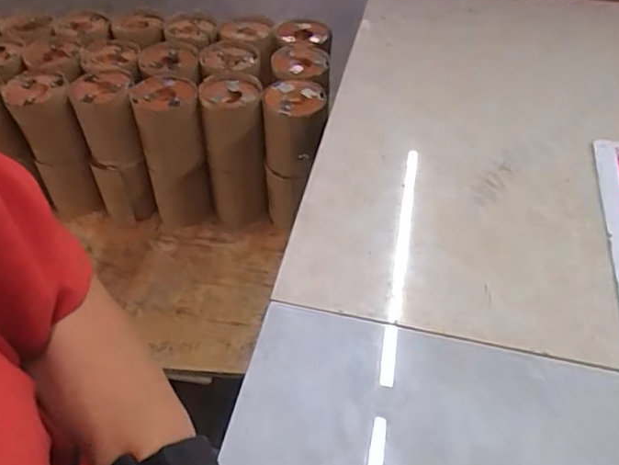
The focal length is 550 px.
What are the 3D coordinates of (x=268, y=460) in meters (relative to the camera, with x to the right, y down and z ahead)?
(-0.027, 0.147, 0.358)

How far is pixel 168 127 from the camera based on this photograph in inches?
27.52

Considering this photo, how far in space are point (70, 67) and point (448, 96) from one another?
533mm

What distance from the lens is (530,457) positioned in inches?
14.26

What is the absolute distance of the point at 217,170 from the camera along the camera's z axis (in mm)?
781

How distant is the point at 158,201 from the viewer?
0.824 metres

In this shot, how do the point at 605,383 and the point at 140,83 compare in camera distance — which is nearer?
the point at 605,383

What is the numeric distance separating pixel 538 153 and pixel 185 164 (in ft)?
1.425

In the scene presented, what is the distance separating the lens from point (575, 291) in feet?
1.491

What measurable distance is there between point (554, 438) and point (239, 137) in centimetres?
52.0

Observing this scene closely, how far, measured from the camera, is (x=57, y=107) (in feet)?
2.423

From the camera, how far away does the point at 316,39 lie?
2.738 ft

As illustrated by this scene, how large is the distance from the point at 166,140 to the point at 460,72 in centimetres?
38.2

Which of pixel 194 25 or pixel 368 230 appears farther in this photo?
pixel 194 25

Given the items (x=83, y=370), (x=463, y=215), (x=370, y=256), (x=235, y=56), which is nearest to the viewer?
(x=83, y=370)

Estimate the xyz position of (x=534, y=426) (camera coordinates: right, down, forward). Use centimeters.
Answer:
(15.1, 13.0, 37.6)

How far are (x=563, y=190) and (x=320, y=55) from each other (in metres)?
0.409

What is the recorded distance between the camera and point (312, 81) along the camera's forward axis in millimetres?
748

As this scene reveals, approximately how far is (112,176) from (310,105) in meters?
0.312

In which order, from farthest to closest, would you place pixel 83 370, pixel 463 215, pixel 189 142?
pixel 189 142 > pixel 463 215 > pixel 83 370

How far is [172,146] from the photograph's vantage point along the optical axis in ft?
2.349

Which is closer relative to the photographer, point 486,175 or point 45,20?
point 486,175

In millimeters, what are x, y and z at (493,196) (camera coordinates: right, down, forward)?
(176, -35, 530)
